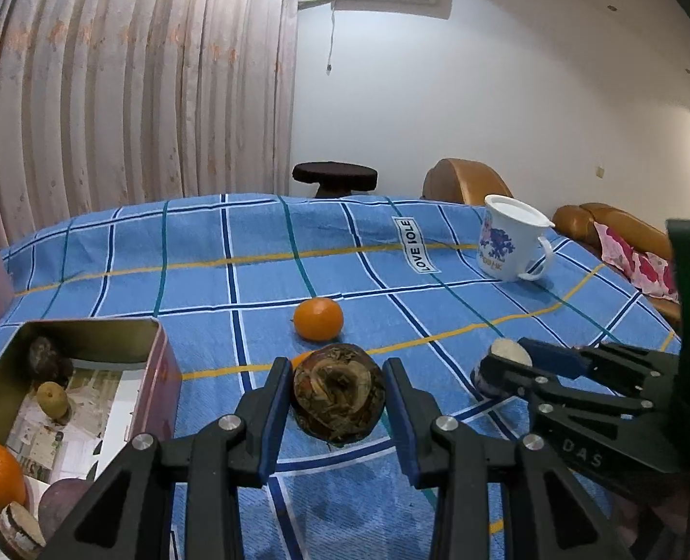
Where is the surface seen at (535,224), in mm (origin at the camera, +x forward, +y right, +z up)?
(314, 240, 71)

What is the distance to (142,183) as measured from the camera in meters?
1.046

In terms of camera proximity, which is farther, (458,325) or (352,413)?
(458,325)

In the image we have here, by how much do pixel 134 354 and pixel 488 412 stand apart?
26.1 cm

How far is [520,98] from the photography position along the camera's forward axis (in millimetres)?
1866

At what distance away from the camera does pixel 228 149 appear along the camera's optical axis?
64.10 inches

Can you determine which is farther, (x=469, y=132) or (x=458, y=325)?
(x=469, y=132)

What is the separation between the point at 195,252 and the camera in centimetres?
31.3

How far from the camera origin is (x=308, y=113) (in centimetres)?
228.8

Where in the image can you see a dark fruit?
[49, 358]

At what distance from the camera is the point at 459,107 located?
205.4 cm

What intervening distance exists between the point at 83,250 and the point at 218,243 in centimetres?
19.3

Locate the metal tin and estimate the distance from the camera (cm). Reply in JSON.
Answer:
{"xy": [90, 339], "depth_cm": 15.8}

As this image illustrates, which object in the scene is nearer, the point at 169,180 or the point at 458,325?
the point at 458,325

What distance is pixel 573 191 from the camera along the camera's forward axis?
2.120 m

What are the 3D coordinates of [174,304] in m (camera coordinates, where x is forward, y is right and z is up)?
(0.252, -0.163, -0.022)

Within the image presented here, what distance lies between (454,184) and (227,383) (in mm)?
1414

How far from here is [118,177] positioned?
891mm

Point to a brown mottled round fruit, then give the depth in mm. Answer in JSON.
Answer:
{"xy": [339, 404], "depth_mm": 101}

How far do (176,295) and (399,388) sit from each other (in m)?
0.251

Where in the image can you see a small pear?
(54, 399)
